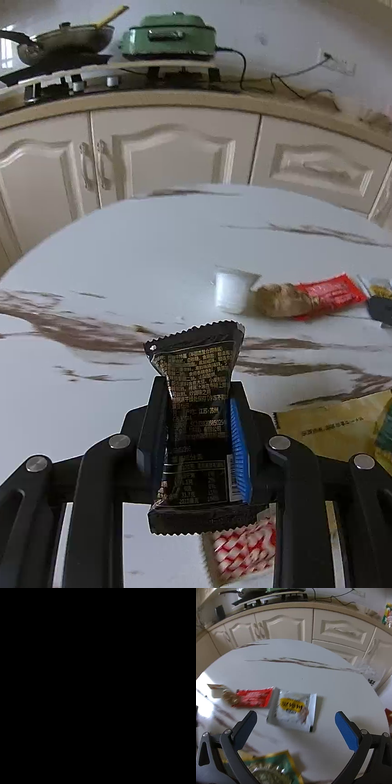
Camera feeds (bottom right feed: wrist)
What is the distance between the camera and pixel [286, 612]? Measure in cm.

The camera is 44.1 cm from pixel [286, 612].

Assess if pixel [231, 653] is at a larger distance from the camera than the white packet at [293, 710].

Yes

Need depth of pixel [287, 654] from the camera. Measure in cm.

20.9 cm from the camera.

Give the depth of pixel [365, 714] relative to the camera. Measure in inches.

Maybe 4.7 in.

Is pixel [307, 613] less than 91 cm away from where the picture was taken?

Yes

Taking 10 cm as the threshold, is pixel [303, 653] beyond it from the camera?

Yes

